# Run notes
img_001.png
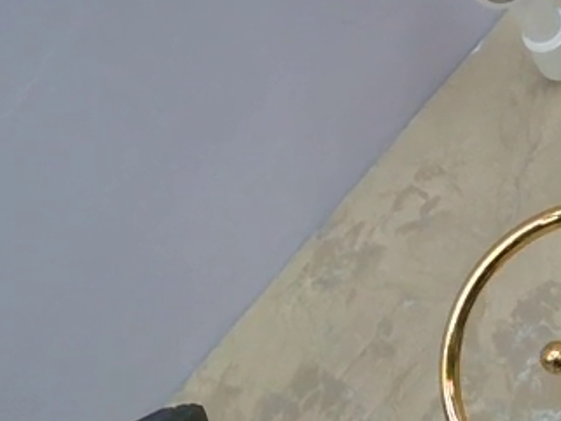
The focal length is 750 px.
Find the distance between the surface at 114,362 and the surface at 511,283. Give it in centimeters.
About 29.5 centimeters

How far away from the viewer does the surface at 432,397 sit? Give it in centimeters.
About 48.4 centimeters

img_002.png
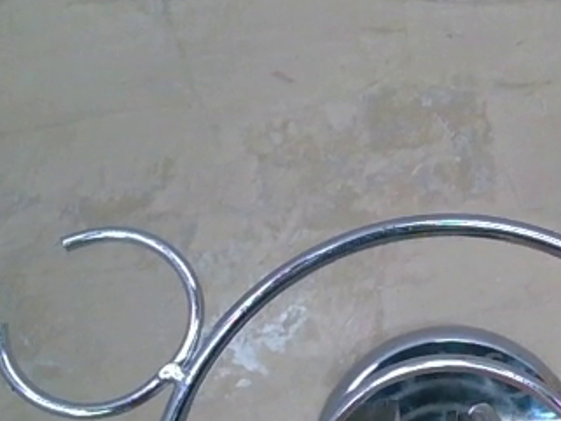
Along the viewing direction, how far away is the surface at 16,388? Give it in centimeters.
About 44.9 centimeters

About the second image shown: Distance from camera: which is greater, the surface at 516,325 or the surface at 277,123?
The surface at 277,123

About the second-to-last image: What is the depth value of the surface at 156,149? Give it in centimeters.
About 50.1 centimeters

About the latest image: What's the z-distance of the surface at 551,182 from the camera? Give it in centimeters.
About 42.0 centimeters

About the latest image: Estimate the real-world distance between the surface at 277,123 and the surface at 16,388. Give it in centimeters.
About 20.9 centimeters

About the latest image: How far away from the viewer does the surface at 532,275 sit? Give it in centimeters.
About 40.6 centimeters

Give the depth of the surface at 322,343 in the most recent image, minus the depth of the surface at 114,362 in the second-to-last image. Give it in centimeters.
-16.0 centimeters

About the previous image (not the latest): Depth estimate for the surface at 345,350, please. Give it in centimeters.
About 54.1 centimeters

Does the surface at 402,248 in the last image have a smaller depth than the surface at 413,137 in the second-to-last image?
Yep

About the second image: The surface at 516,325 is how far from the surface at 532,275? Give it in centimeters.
About 3.1 centimeters

